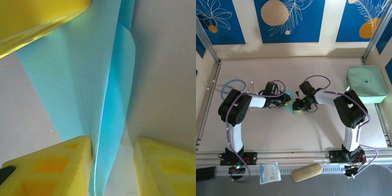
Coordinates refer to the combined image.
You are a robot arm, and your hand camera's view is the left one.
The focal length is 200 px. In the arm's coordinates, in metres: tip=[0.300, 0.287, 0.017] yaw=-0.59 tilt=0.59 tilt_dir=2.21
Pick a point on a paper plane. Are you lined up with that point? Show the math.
Paper plane: at (102, 79)
Where the gripper would land: (115, 144)
Gap right in the image ≈ -0.007 m
Gap up in the image ≈ 0.032 m
Image right, in the arm's axes = (cos(yaw), sin(yaw)) = (cos(-0.59), sin(-0.59)) = (0.831, -0.556)
Image up, in the arm's axes = (-sin(yaw), cos(yaw)) = (0.556, 0.831)
Move = gap right × image right + gap up × image up = -0.007 × (0.831, -0.556) + 0.032 × (0.556, 0.831) = (0.012, 0.030) m
Goal = tip + move = (0.300, 0.287) + (0.012, 0.030) = (0.312, 0.317) m
Distance to move = √(0.012² + 0.030²) = 0.032 m
Lined up (within 0.02 m)? 0.032 ≥ 0.02, so no
